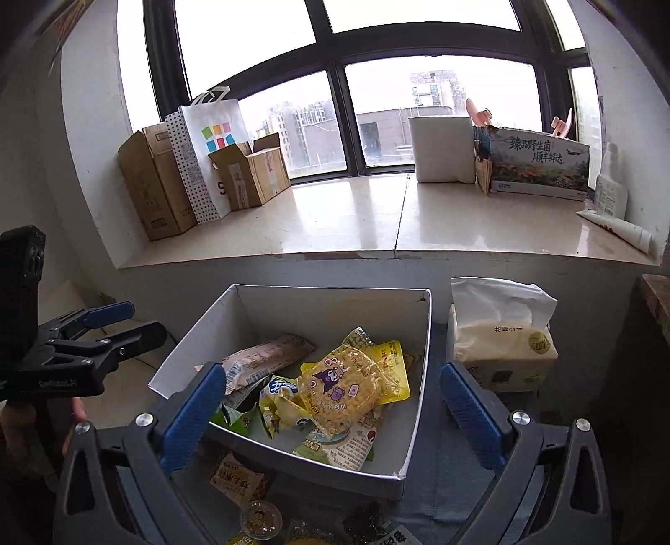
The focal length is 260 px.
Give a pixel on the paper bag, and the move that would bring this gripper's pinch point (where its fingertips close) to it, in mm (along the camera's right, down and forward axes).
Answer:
(209, 171), offset (-376, -404, 545)

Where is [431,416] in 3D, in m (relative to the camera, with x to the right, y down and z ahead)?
(0.123, 0.151, 0.267)

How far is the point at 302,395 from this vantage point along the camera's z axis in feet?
0.838

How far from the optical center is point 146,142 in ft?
1.766

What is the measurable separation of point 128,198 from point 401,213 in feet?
3.055

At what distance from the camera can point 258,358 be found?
0.319m

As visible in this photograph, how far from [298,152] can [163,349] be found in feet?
2.823

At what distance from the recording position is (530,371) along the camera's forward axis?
22.0 cm

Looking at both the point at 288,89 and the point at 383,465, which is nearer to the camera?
the point at 383,465

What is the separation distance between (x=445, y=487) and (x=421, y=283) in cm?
27.5

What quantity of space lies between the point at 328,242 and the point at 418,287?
15.9 centimetres

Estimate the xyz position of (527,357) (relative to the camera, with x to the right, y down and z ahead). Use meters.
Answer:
(0.215, 0.073, 0.213)

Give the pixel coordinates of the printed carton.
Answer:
(539,165)

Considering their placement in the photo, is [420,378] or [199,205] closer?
[420,378]

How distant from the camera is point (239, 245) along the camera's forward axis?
0.492 meters

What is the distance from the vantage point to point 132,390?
719mm

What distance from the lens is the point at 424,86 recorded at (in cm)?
58.6

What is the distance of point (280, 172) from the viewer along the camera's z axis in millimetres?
821

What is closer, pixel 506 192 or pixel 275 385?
pixel 275 385
